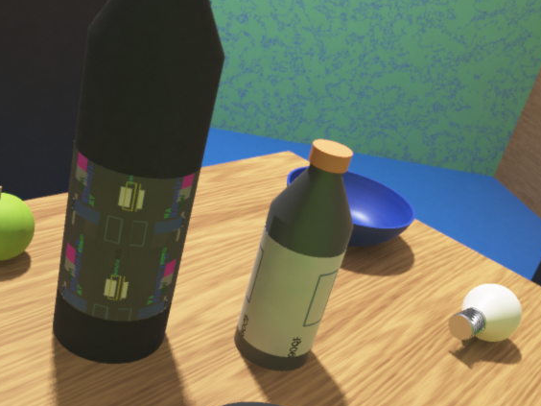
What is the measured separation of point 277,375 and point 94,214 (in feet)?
0.650

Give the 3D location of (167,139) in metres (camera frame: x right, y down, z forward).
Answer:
(-0.065, -0.040, 0.409)

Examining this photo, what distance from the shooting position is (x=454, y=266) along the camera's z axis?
0.776 metres

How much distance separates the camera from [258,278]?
50.1cm

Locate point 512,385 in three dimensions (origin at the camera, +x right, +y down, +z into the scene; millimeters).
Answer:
(220, 166, 583)

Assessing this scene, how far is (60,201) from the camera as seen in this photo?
2.235 feet

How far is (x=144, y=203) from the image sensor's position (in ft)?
1.393

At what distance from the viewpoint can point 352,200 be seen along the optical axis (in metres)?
0.831

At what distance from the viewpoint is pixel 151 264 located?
451 mm

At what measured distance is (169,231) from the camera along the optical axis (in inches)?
17.61

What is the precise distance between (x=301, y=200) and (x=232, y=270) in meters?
0.194

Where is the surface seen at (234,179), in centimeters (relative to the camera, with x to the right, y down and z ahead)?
(-4.7, -3.1, 84.7)

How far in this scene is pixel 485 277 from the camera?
769 millimetres

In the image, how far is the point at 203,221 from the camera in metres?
0.720
